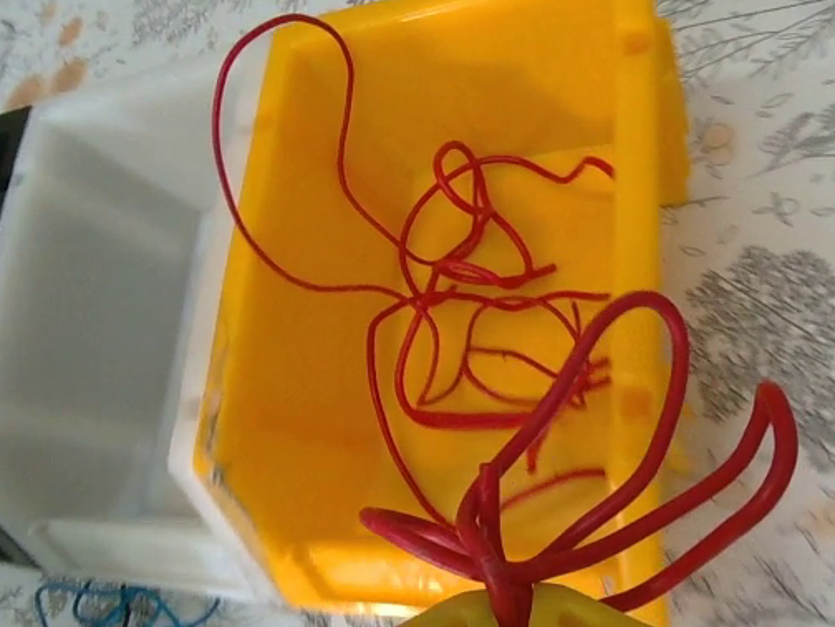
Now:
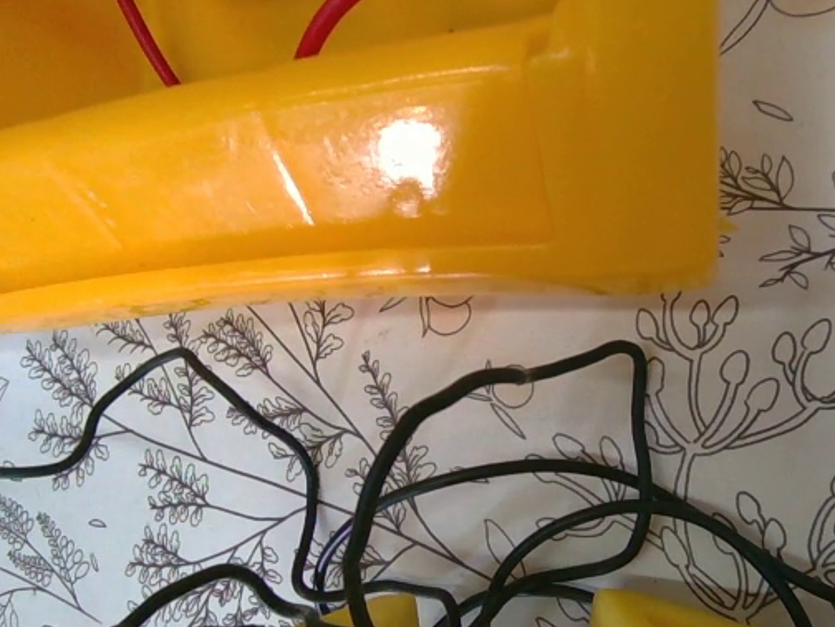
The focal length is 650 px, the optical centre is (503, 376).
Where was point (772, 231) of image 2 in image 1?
[706, 606]
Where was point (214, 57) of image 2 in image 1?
[425, 454]
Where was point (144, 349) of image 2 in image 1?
hidden
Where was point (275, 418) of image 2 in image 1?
out of view
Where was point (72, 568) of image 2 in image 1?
out of view
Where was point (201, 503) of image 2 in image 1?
out of view
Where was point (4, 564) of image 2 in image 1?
out of view
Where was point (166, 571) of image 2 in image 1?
out of view
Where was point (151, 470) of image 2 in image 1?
out of view
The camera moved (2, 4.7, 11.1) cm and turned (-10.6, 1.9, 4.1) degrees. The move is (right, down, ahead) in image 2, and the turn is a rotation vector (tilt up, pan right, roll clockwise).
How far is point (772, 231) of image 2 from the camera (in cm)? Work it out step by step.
Same point in image 1: (706, 606)
Lens distortion: small
With the camera's turn undone = (706, 606) rotated by (10.6, -1.9, -4.1) degrees = (685, 463)
Disparity in y = 463 - 231 = 232 px
Pixels from centre = 463 - 376 = 87 px
Depth = (focal length * move down - pixels from centre * move ahead) / disparity = (650 * 4.7 - 87 * 11.1) / 232 = (3055 - 965.7) / 232 = 2089.3 / 232 = 9.0 cm
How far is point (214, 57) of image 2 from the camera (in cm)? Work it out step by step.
Same point in image 1: (425, 454)
Lens distortion: small
With the camera's turn undone = (425, 454) rotated by (10.6, -1.9, -4.1) degrees = (405, 340)
Disparity in y = 340 - 57 = 283 px
Pixels from centre = 340 - 376 = -36 px
Depth = (focal length * move down - pixels from centre * move ahead) / disparity = (650 * 4.7 - (-36) * 11.1) / 283 = (3055 - (-399.6)) / 283 = 3454.6 / 283 = 12.2 cm
